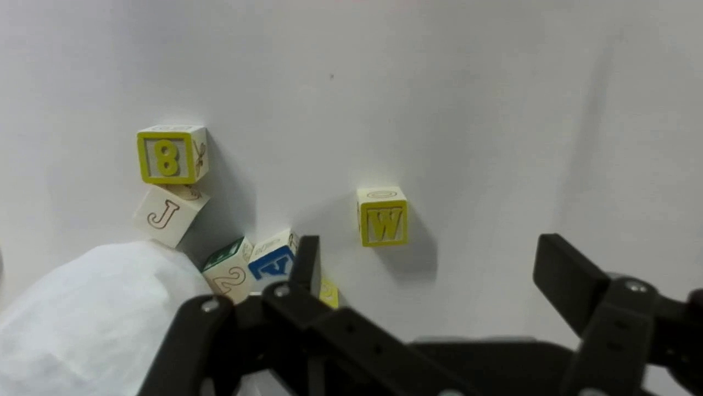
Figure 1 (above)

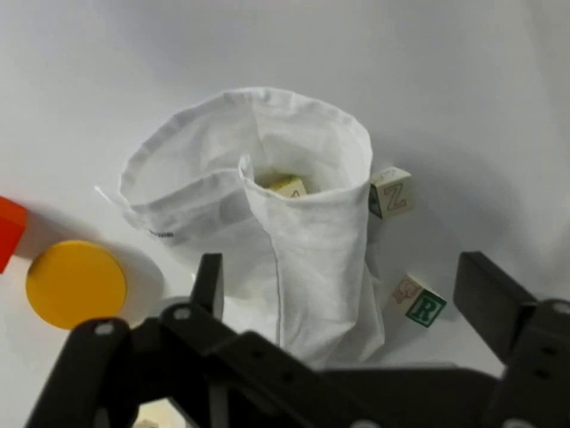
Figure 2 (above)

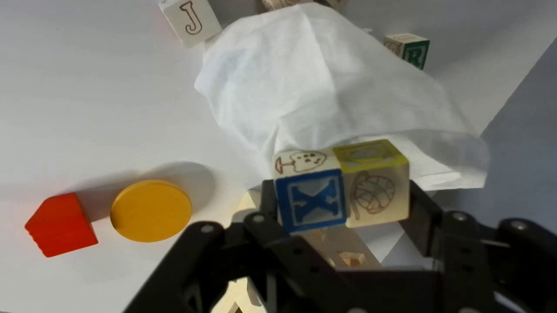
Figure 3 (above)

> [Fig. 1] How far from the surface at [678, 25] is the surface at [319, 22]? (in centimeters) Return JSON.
{"answer_cm": 22.1}
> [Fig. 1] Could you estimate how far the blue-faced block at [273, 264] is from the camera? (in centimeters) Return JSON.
{"answer_cm": 25.0}
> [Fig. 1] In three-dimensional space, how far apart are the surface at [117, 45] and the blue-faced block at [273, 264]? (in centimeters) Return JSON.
{"answer_cm": 15.9}
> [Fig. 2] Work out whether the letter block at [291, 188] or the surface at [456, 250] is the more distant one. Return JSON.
{"answer": "surface at [456, 250]"}
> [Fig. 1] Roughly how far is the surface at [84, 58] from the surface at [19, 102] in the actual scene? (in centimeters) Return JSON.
{"answer_cm": 4.9}
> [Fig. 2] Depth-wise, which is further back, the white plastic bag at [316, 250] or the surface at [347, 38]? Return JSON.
{"answer": "surface at [347, 38]"}
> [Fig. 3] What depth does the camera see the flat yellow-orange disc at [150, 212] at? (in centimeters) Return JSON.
{"answer_cm": 30.1}
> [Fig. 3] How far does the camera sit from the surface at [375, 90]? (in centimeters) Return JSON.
{"answer_cm": 15.8}
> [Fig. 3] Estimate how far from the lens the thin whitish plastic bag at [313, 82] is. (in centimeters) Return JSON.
{"answer_cm": 15.7}
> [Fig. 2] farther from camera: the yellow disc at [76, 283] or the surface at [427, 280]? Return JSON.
{"answer": "surface at [427, 280]"}
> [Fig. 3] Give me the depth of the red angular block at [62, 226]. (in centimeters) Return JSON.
{"answer_cm": 26.2}
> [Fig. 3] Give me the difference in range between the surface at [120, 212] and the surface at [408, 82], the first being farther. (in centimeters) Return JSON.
{"answer_cm": 12.8}
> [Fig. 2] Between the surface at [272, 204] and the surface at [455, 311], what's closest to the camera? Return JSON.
{"answer": "surface at [272, 204]"}
